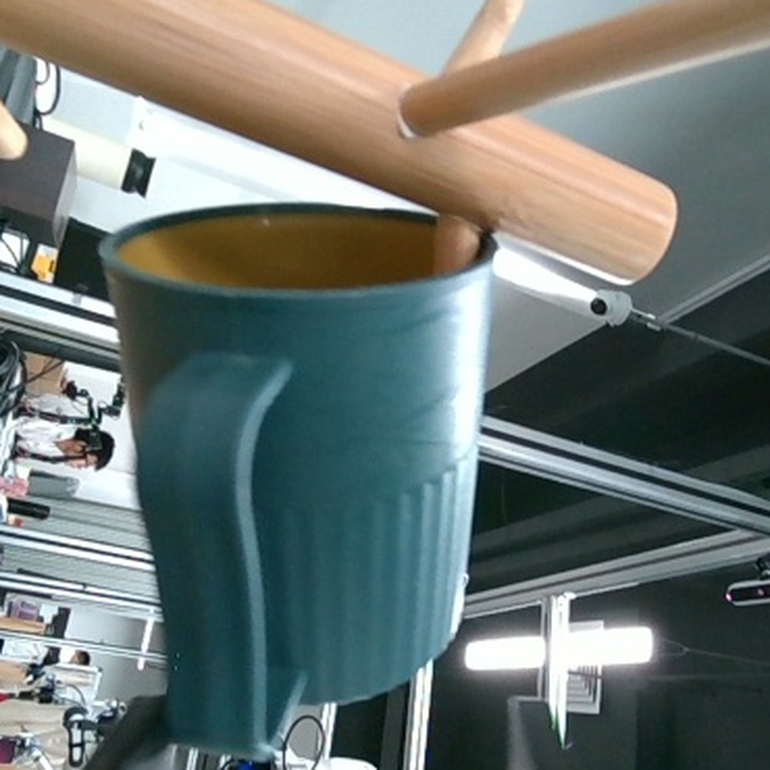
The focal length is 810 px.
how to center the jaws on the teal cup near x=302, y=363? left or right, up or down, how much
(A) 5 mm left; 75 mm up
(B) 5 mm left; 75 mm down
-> A
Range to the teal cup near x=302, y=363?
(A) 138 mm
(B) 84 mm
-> A
